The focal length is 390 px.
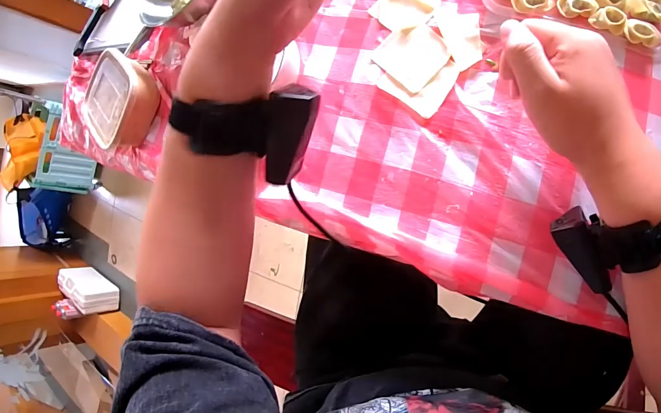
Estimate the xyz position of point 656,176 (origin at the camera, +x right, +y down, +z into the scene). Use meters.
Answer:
(0.207, -0.025, 0.189)

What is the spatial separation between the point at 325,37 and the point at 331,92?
2.72 inches

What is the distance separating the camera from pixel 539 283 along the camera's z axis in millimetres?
301

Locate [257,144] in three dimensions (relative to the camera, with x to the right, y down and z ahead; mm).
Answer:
(-53, -44, 275)

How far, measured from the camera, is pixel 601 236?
0.237 meters

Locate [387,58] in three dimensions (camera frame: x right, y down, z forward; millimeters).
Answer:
(50, -149, 376)

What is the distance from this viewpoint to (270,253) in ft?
4.140

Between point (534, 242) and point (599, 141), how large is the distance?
0.130 metres

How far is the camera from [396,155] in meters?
0.365

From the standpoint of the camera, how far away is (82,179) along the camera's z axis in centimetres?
177.1

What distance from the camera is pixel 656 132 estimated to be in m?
0.255

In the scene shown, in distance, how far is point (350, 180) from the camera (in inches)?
15.21

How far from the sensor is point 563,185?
0.293 m

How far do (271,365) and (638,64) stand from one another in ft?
2.452

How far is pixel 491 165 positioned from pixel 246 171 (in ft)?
0.682

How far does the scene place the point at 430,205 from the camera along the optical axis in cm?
35.0
